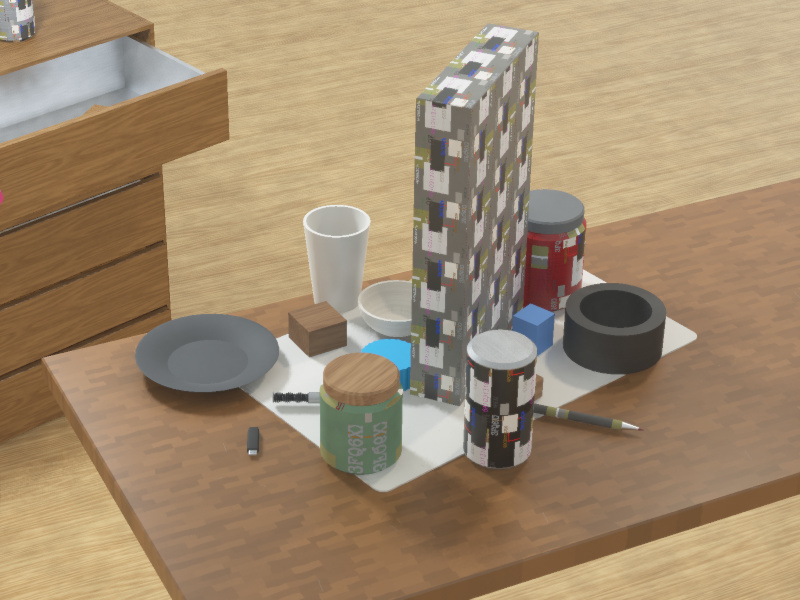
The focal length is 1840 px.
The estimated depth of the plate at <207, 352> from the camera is 192 cm.
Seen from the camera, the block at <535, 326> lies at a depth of 191 cm.
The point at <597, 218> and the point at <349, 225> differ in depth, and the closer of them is the point at <349, 225>.
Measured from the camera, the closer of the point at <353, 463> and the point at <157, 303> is the point at <353, 463>.
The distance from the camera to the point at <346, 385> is 171 cm.
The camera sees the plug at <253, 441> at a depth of 178 cm.
